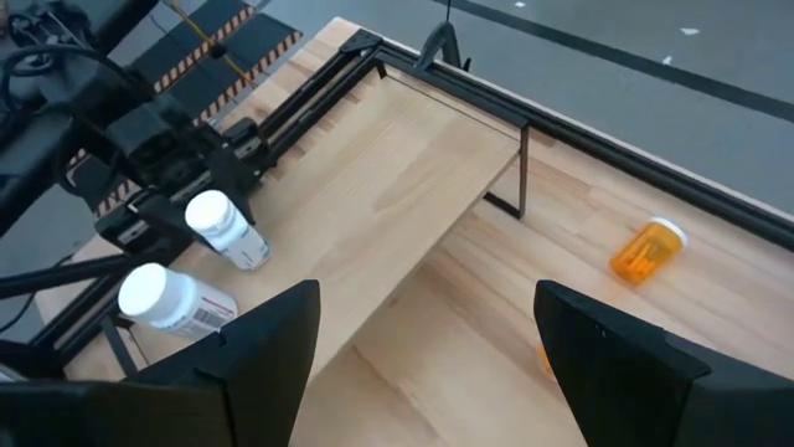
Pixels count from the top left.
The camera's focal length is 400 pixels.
Of the orange medicine bottle at <658, 242> or the white cap at <150, 292>, which one would someone be wrong to call the one on the right in this photo?

the white cap

In a top-to-bottom list of what's in the photo, would the white cap at <150, 292> be placed ahead of the white-capped bottle at <216, 221>?

no

If the orange medicine bottle at <658, 242> were pushed a little toward the right edge of the frame, would it get farther from the centre?

yes

Scrolling through this picture from its upper end, which of the white cap at <150, 292> or the white-capped bottle at <216, 221> do you come across first?

the white-capped bottle

Would nudging the camera leftward bring the white-capped bottle at <216, 221> closer to the middle of the view?

yes

